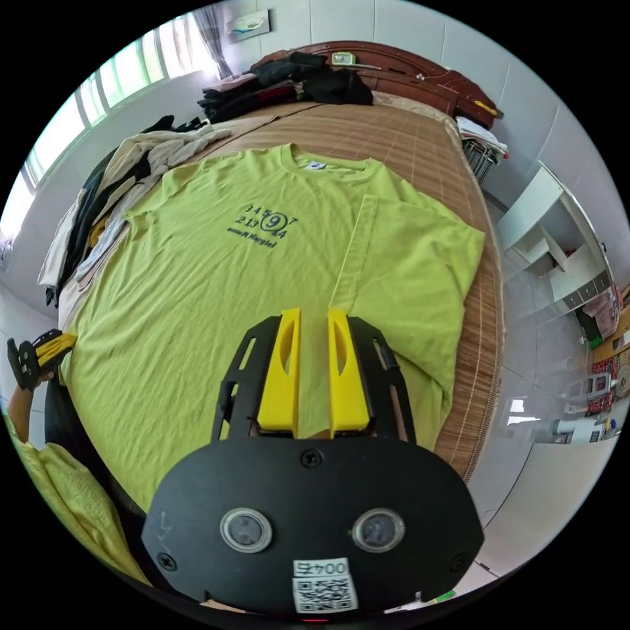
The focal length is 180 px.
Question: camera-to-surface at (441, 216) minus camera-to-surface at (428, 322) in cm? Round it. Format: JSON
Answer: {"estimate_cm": 5}

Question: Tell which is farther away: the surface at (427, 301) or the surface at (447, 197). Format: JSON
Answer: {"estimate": "surface at (447, 197)"}

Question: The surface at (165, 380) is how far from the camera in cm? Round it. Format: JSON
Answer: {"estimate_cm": 17}

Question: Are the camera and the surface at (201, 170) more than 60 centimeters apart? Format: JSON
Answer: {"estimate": false}

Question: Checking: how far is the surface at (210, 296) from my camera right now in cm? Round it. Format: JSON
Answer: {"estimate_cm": 21}

